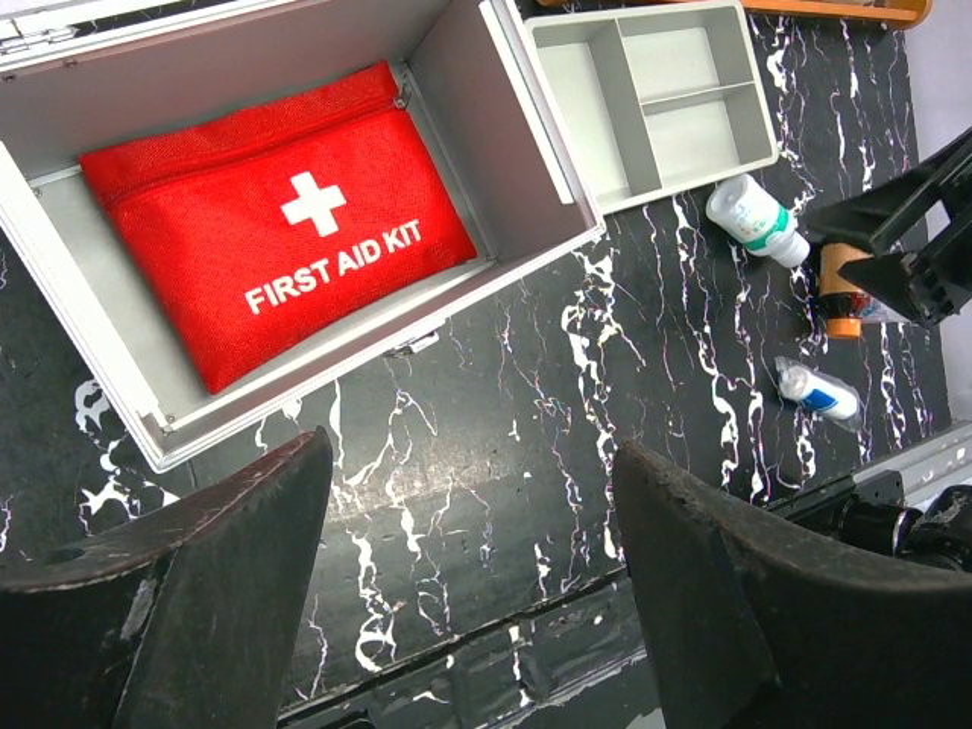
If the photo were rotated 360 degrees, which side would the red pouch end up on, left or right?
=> Left.
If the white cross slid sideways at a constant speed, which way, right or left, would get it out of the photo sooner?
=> Left.
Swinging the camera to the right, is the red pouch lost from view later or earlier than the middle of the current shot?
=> Earlier.
